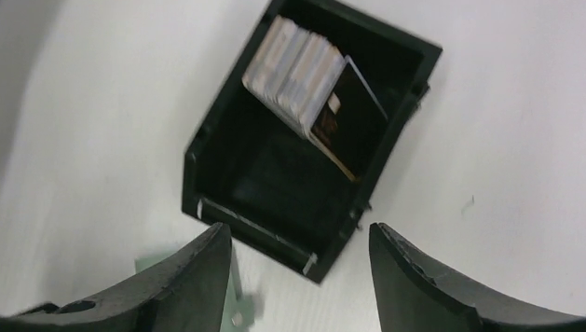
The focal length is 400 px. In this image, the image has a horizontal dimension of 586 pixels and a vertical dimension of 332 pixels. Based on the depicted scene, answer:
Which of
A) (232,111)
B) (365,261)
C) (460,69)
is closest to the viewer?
(232,111)

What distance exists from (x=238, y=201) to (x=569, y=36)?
30.9cm

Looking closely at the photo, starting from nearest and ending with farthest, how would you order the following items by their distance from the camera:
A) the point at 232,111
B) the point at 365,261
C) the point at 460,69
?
the point at 232,111 → the point at 365,261 → the point at 460,69

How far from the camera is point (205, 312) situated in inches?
4.25

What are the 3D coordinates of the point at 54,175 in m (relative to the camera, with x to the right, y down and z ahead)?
(-0.202, 0.009, 0.345)

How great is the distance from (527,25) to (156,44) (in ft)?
1.04

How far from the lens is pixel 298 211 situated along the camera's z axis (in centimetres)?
32.4

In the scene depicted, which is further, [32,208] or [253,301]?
[32,208]

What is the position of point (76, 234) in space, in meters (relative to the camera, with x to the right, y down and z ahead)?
(-0.180, 0.057, 0.335)

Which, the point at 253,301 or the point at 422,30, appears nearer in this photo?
the point at 253,301

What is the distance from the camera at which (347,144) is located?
29.2cm

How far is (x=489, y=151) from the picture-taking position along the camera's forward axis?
1.064 ft

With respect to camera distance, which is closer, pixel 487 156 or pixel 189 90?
pixel 487 156

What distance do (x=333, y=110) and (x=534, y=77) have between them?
18.8cm

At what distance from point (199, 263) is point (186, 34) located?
0.30 m

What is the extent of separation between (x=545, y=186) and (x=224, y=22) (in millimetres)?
301

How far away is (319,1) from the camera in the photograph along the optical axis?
275 mm

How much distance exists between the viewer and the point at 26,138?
1.153 ft

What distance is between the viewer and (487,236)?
0.31 m

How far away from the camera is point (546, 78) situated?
1.086 ft

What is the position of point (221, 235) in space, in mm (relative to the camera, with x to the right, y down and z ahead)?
(-23, 23, 131)

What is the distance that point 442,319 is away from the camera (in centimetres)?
7.0

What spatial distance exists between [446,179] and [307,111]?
0.14 metres
